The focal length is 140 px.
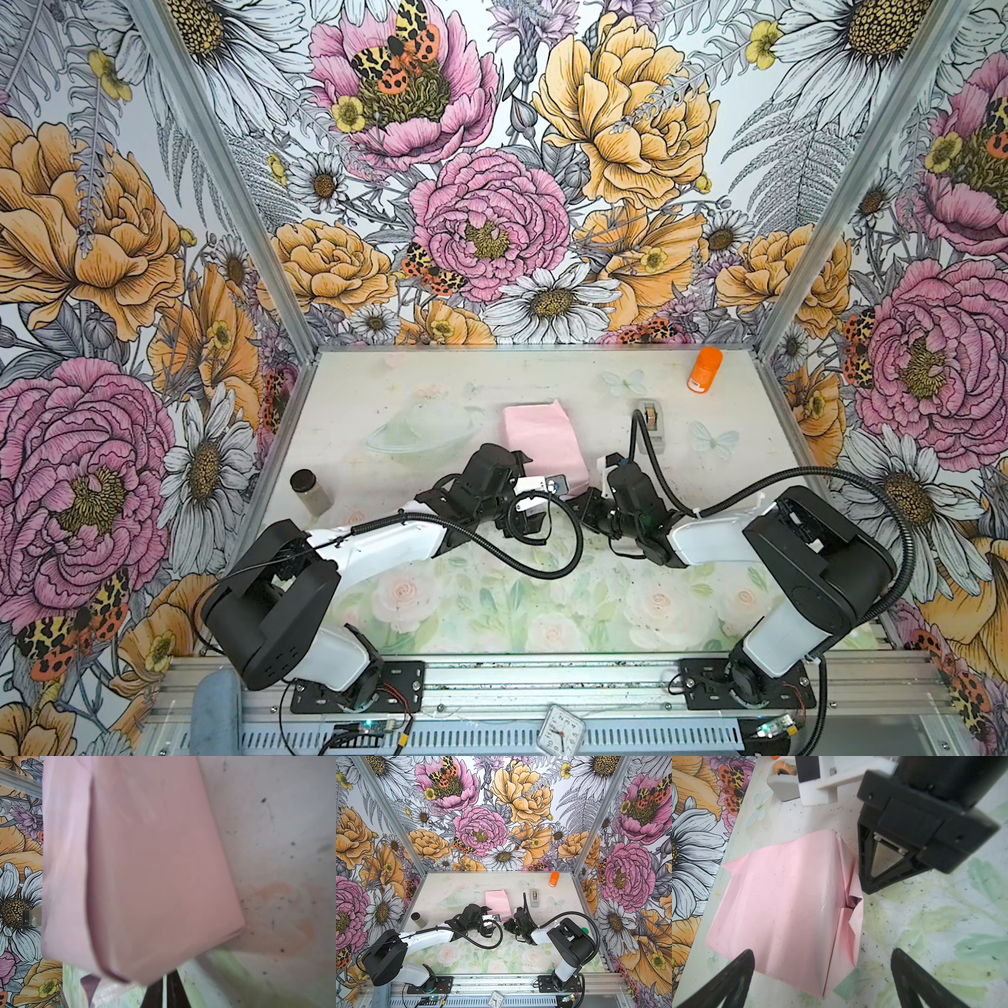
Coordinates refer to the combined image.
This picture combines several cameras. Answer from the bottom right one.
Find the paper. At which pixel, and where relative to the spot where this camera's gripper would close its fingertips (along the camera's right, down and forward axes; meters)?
(779, 908), offset (-0.052, -0.022, 0.050)

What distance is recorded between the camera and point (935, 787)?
0.081 m

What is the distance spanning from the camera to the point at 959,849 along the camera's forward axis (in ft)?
0.244

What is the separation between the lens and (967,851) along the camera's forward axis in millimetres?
73

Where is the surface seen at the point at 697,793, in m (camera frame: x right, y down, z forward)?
(-0.405, -0.234, 0.349)

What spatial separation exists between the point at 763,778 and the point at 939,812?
50.1 centimetres

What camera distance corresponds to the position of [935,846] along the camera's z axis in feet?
0.268

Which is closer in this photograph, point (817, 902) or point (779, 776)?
point (817, 902)

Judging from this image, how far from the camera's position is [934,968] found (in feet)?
0.494

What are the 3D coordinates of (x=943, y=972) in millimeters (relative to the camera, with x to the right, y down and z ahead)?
(95, 79, 147)

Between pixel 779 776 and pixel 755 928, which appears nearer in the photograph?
pixel 755 928

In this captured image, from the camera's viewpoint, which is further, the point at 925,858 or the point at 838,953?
the point at 838,953

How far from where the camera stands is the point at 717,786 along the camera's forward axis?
1.276ft

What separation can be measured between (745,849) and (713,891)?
15.6cm

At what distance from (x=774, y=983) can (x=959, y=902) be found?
0.264 metres

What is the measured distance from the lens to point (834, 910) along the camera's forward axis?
0.128 metres

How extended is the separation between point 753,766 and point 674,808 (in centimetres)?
29.1

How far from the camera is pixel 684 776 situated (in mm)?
321
